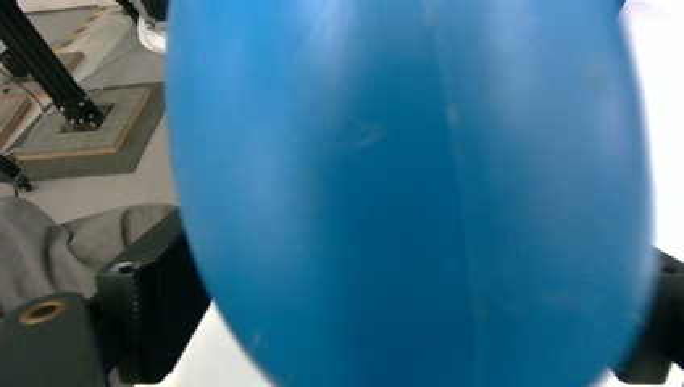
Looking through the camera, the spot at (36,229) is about 32 cm away.
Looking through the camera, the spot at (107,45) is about 194 cm away.
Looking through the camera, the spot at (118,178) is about 123 cm away.
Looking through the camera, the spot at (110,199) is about 117 cm away.
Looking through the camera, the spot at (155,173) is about 123 cm away.
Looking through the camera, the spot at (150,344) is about 7 cm away.
